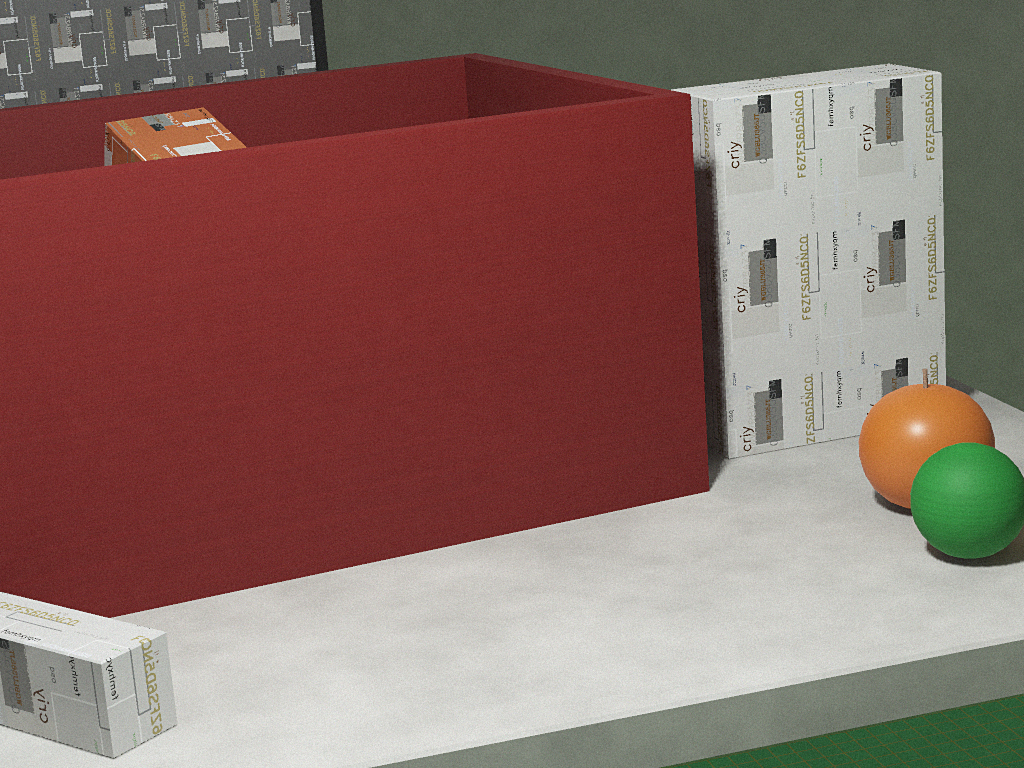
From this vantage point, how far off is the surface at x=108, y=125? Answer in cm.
115.7
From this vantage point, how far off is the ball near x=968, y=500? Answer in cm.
96.6
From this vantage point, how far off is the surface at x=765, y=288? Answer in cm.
115.7
